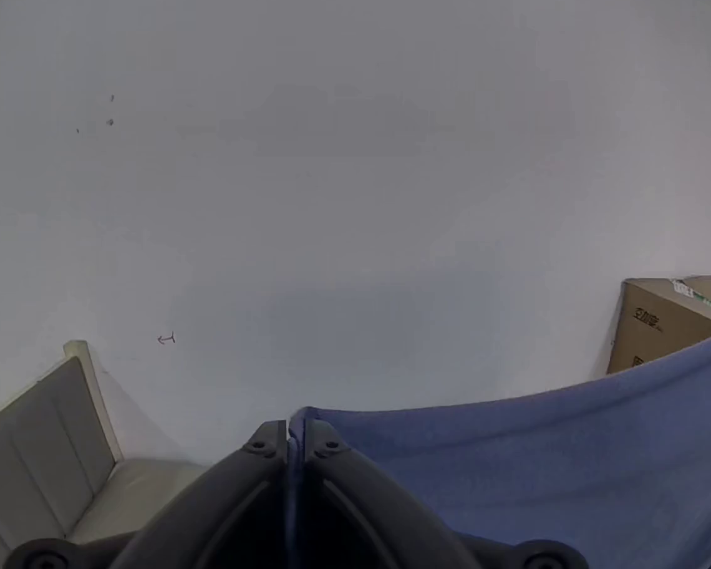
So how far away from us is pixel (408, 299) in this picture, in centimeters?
Around 80.3 cm
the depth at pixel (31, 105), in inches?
Around 22.5 in
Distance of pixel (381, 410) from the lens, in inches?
Around 34.4 in
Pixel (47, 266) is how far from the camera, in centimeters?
Around 69.2 cm
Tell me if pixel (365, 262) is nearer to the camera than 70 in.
Yes
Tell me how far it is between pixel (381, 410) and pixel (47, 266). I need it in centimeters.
Around 96.7 cm
